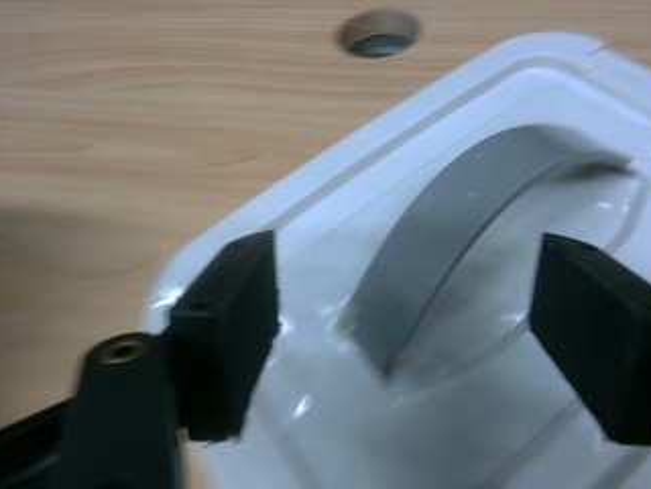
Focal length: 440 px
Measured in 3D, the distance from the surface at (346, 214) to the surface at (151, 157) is 112 millimeters.
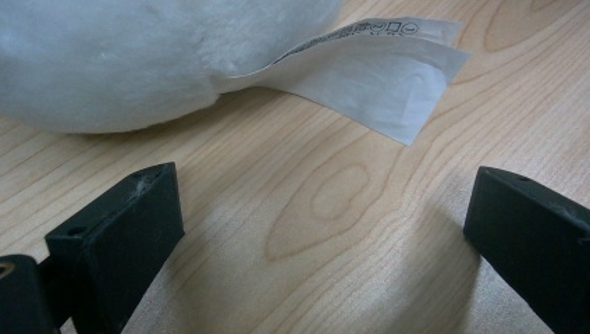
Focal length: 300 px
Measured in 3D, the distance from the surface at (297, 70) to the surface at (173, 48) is 45 millimeters.
